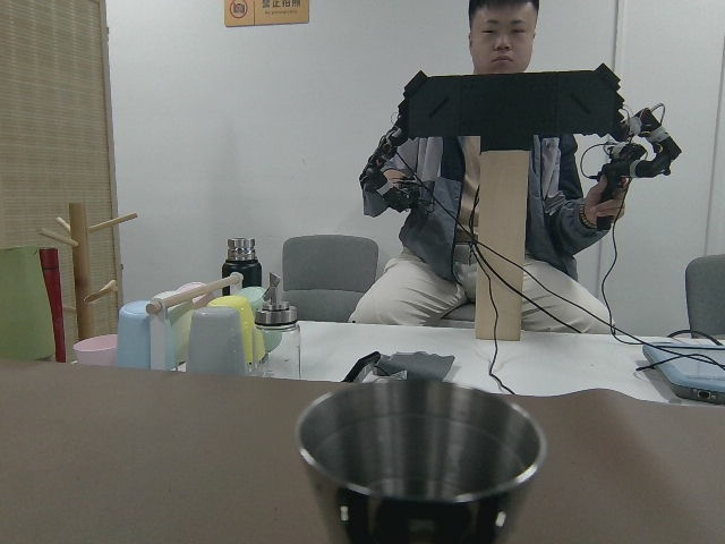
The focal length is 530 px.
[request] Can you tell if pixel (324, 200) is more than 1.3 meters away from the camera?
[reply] yes
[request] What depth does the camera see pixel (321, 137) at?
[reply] 2.44 meters
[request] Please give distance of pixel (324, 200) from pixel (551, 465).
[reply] 2.17 meters
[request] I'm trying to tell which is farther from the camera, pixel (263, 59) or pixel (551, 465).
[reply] pixel (263, 59)
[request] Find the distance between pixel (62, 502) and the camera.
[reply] 0.34 meters
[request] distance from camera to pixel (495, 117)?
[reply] 1.06 meters
